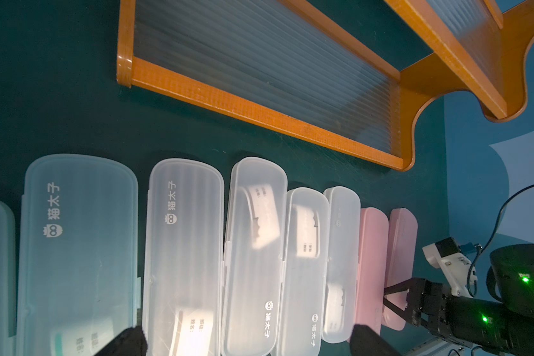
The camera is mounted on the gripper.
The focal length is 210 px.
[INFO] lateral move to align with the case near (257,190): 1.0 centimeters to the right
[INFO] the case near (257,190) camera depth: 25.2 centimeters
